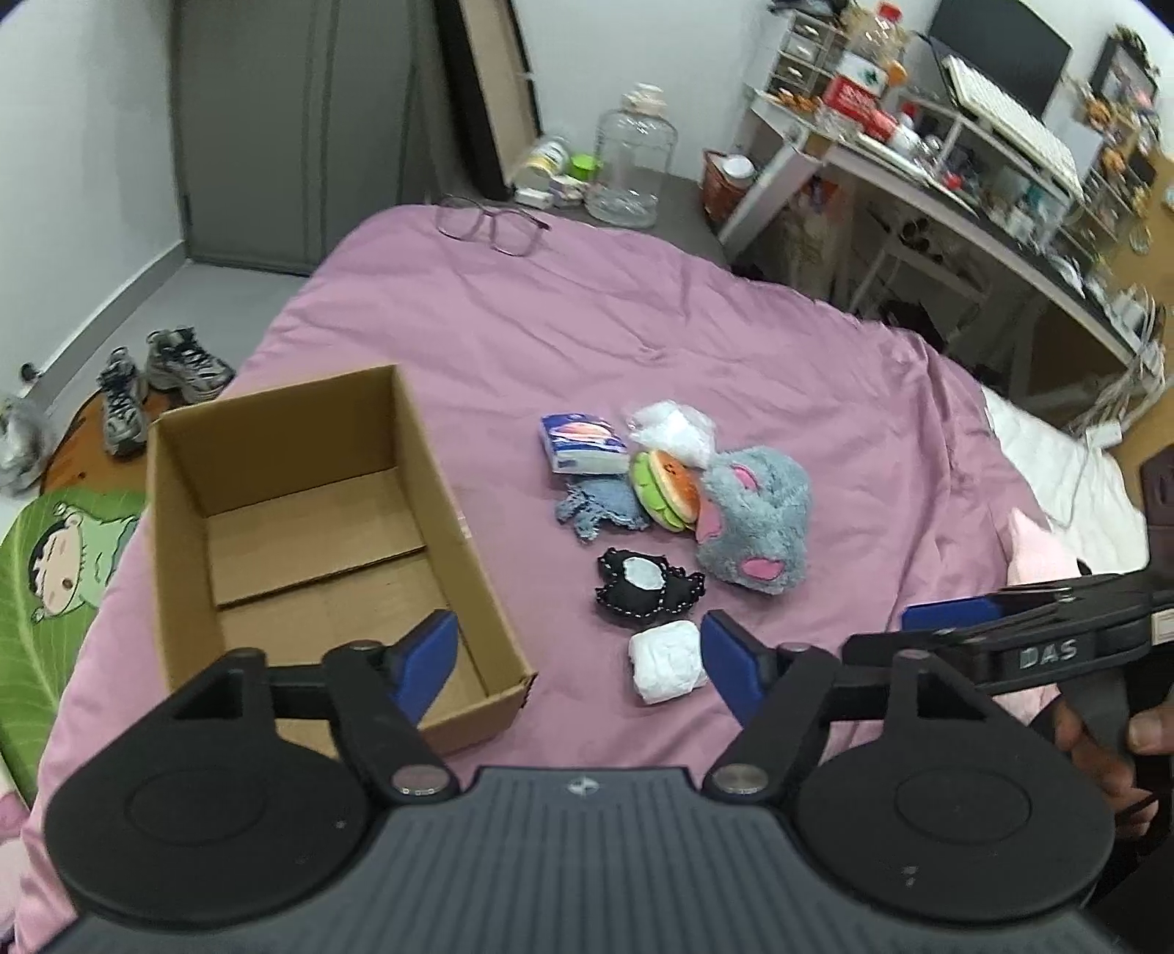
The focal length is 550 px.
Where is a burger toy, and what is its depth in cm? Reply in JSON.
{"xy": [664, 489], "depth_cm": 35.3}
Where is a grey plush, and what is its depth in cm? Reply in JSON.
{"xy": [752, 524], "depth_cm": 31.7}
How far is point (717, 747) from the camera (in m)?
0.281
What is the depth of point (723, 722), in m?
0.290
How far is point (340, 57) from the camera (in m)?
0.815
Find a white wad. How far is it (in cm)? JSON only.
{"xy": [665, 661], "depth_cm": 28.9}
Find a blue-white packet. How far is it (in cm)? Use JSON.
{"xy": [584, 444], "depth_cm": 36.1}
